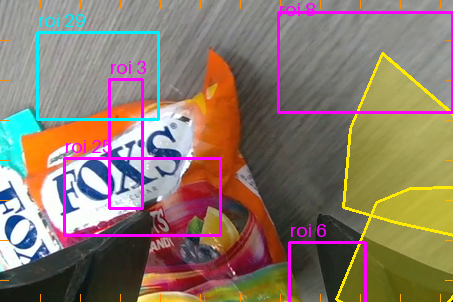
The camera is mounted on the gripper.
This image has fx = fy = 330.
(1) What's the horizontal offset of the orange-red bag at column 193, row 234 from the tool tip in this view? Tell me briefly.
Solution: Should be 0.015 metres to the left.
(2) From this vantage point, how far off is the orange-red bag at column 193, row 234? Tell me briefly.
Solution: Approximately 0.133 metres.
